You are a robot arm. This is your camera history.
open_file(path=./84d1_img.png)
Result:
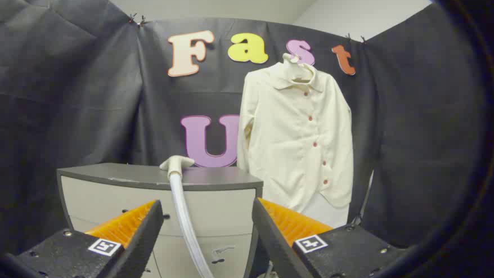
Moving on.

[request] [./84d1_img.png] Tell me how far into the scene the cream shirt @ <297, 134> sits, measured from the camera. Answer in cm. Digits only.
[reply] 57.3
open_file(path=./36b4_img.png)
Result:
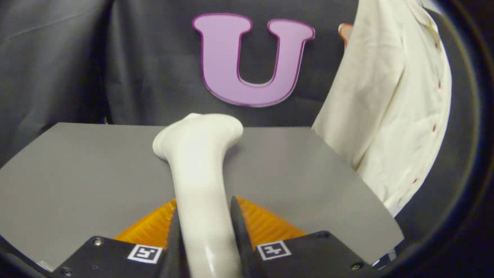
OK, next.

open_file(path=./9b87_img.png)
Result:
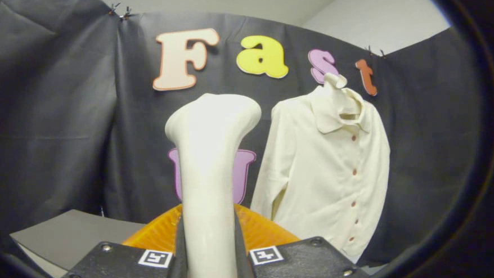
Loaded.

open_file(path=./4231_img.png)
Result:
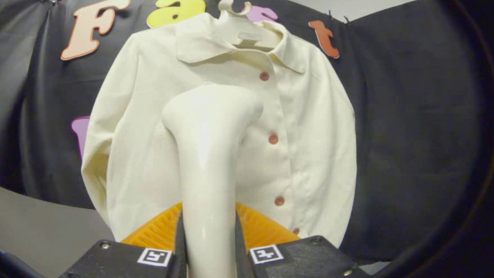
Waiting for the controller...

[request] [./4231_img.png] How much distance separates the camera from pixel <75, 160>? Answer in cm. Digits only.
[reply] 40.3
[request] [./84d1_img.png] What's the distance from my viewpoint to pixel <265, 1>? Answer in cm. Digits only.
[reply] 177.8
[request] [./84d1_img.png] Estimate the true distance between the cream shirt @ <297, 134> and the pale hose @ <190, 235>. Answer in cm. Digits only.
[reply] 44.5
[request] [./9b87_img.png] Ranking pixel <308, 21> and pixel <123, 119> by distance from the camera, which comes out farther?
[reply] pixel <308, 21>
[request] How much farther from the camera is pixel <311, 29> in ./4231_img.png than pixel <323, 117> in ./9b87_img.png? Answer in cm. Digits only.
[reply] 42.0
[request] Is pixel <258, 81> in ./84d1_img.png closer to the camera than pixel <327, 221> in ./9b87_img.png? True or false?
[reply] False.
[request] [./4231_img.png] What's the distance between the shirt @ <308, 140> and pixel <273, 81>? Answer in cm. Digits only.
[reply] 11.0
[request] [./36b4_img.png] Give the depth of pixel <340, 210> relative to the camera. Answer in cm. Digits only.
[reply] 15.0
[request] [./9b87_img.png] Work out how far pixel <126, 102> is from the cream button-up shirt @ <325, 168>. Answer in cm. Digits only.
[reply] 64.9
